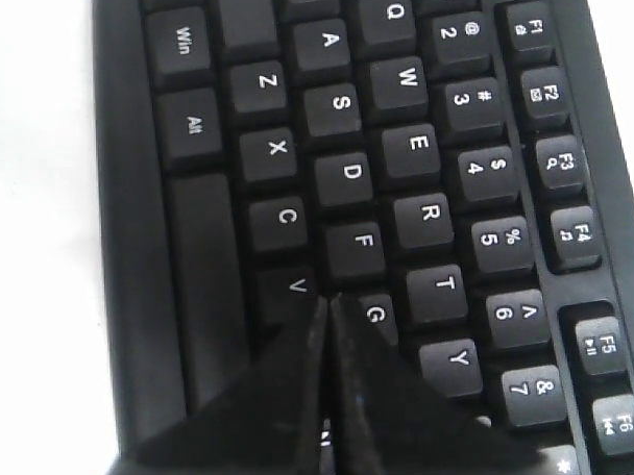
- what depth is pixel [338, 161] at
Use a full sentence.
- Pixel [338, 161] is at a depth of 5.4 inches.
- I need to know if pixel [58, 461] is closer than 3.6 inches to the camera. True or false?
- false
- Measure pixel [200, 318] to pixel [338, 161], straight line. Use a full sentence.
- distance from pixel [200, 318] to pixel [338, 161] is roughly 2.1 inches
- does pixel [454, 276] sit closer to the lens than pixel [269, 434] does
True or false?
- false
- What's the camera's distance to pixel [200, 318]? Use a full sentence.
- The distance between the lens and pixel [200, 318] is 5.3 inches.
- Depth reading at pixel [248, 7]? Use a full sentence.
- Seen from the camera, pixel [248, 7] lies at a depth of 5.5 inches.
- Camera distance of pixel [461, 322]? Use a full sentence.
- From the viewpoint of this photo, pixel [461, 322] is 5.3 inches away.
